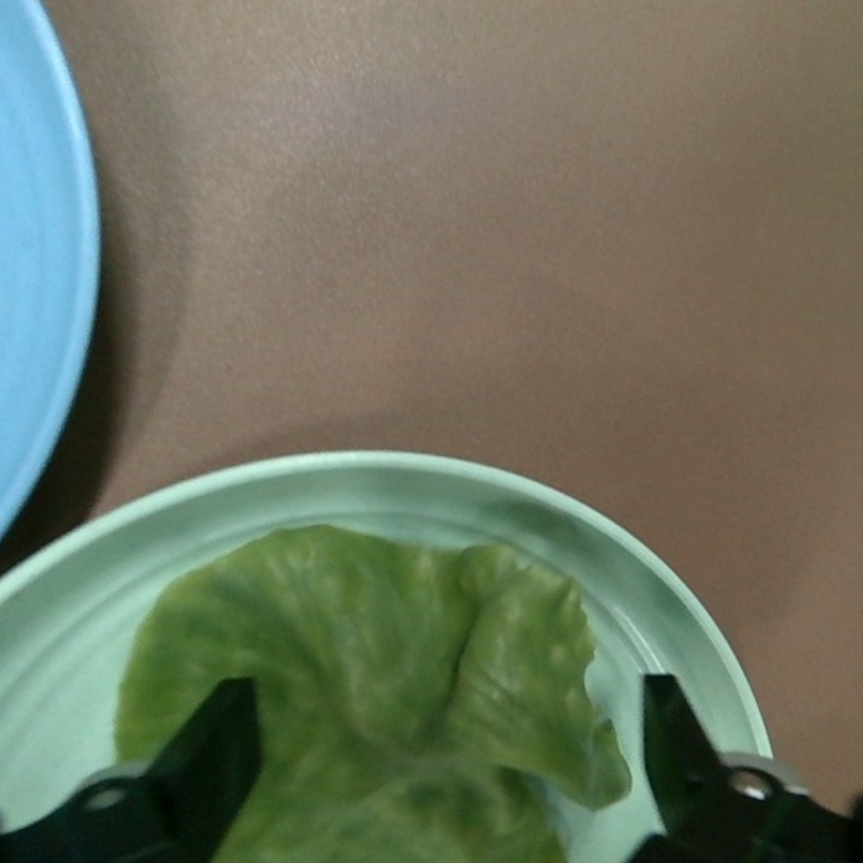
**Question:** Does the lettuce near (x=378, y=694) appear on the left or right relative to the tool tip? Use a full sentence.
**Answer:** To reach the lettuce near (x=378, y=694), the hand has to go left.

